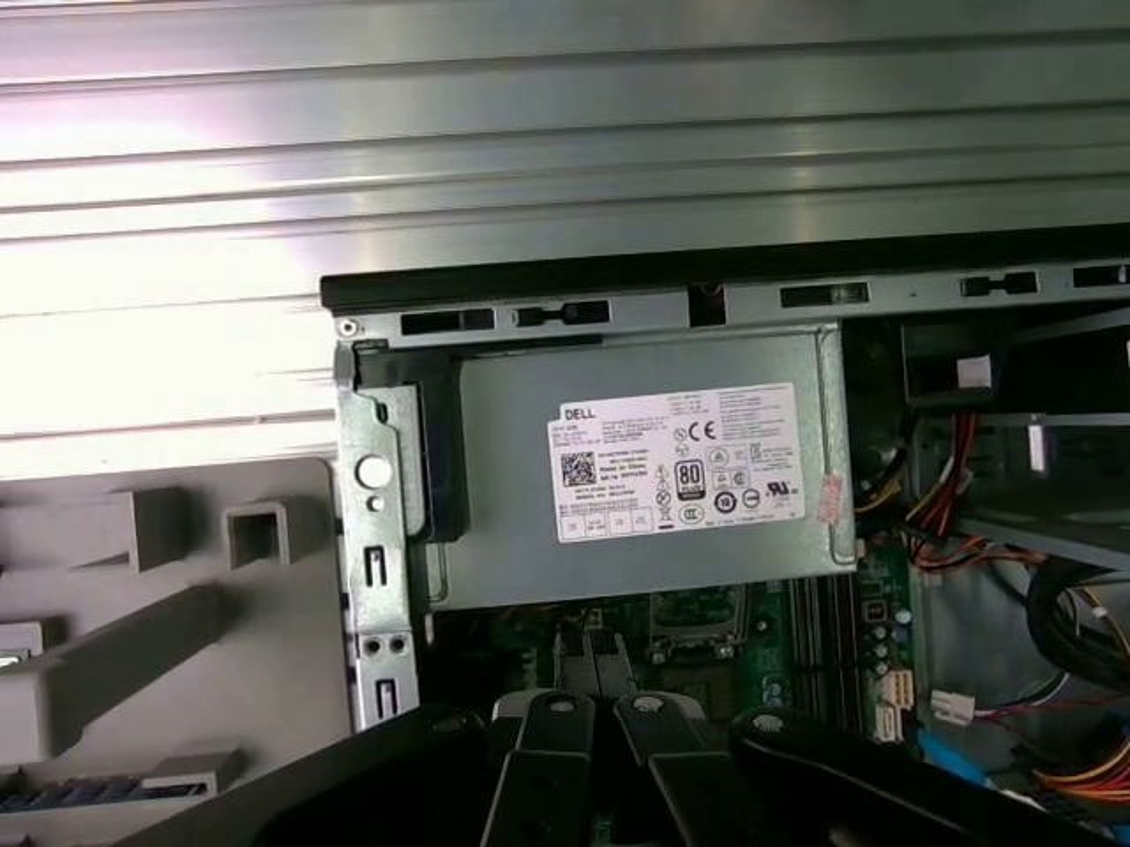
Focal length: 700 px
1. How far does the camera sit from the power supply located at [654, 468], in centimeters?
21.6 cm
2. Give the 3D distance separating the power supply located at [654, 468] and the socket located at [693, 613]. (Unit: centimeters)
17.0 cm
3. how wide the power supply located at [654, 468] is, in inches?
3.1 in
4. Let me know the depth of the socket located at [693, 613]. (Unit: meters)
0.360 m
